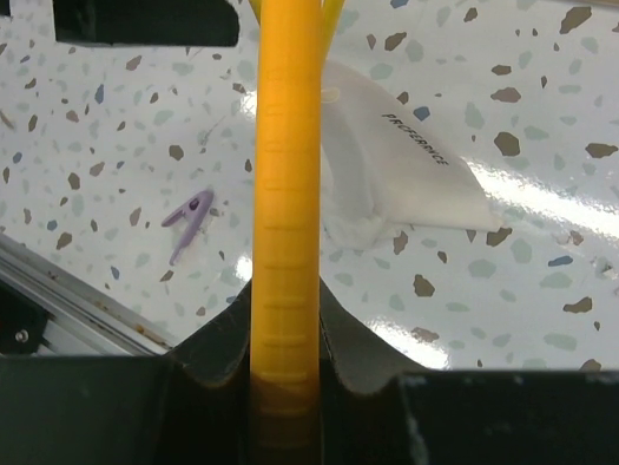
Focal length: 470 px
What's the distance from my viewpoint to pixel (x=224, y=164) (m)? Return JSON. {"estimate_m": 0.441}
How far off is pixel (x=566, y=329) from whoever took this picture (m)? Return JSON. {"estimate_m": 0.344}
Is pixel (x=591, y=279) nearer the camera than pixel (x=66, y=161), or is it the reverse? Return JSON. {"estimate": "pixel (x=591, y=279)"}
Let me know the depth of pixel (x=291, y=238). Report lengths in m. Return JSON. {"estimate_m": 0.071}
is pixel (x=331, y=222) closer than 0.66 metres to the camera
Return JSON. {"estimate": true}
Depth estimate for pixel (x=298, y=417), please. Report lengths in m. Return JSON. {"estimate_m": 0.074}
Kindly provide the distance between pixel (x=591, y=279) and pixel (x=291, y=238). Report lengths in m. Return JSON. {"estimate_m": 0.340}
